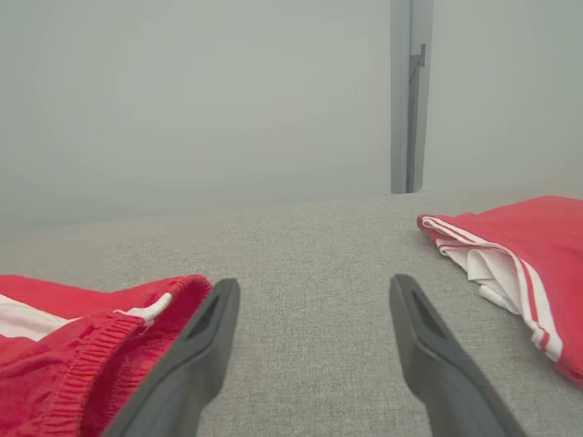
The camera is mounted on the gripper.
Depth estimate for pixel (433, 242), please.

It's 33.2 centimeters away.

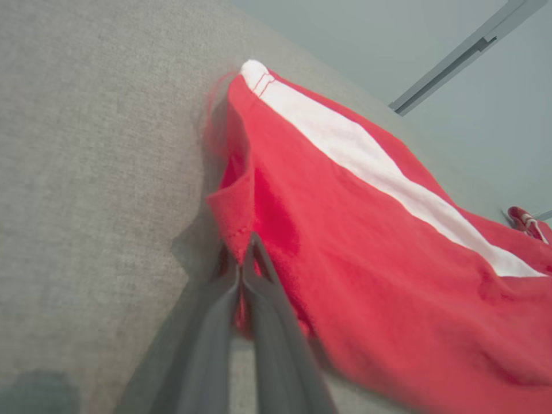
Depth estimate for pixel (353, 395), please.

It's 11.9 centimeters away.

